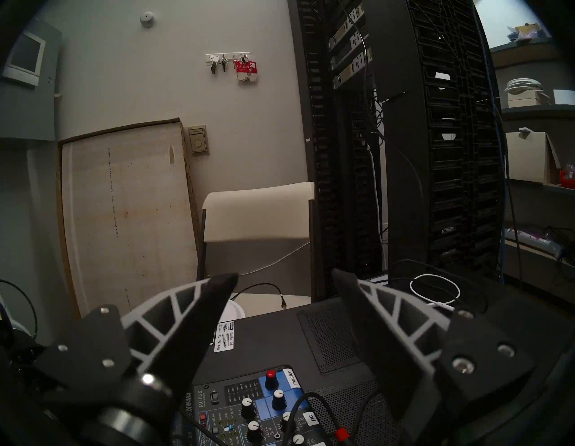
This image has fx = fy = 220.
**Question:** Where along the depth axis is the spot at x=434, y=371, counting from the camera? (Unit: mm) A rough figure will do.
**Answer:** 54

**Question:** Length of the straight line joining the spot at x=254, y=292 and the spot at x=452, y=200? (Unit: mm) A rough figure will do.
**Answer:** 998

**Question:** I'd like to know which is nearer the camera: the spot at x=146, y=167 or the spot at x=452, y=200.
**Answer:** spot at x=452, y=200

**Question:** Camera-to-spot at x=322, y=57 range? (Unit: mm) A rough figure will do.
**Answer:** 927

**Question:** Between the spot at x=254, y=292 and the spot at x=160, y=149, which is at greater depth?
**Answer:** spot at x=254, y=292

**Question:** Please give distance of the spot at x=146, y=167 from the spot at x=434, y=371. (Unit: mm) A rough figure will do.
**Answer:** 1088

